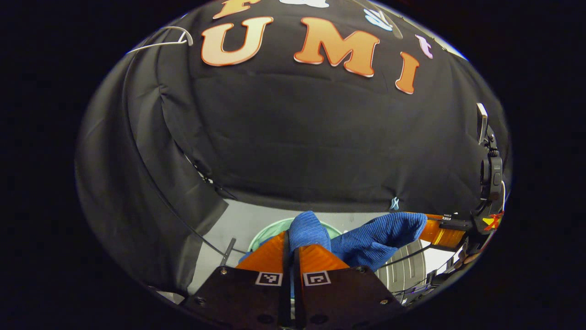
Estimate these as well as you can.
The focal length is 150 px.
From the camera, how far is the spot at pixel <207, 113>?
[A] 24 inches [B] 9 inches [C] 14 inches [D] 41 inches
A
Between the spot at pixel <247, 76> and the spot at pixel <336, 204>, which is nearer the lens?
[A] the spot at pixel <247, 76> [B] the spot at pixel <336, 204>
A
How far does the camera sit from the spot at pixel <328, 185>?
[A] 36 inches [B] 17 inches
A
